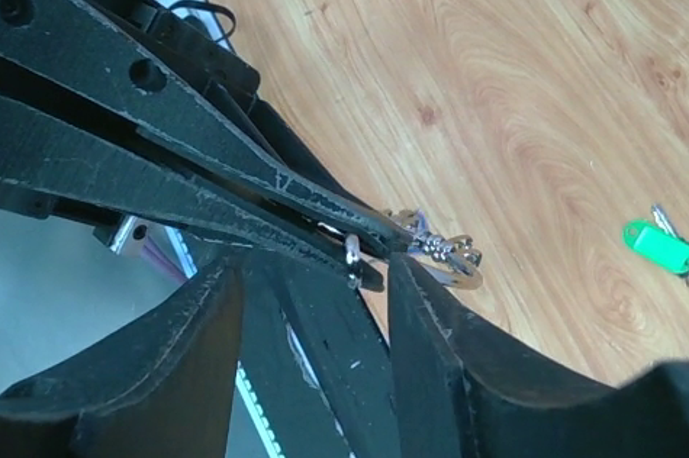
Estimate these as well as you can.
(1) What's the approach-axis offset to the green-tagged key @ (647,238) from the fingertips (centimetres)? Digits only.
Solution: 16.9
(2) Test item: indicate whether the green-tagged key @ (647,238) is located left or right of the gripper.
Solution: right
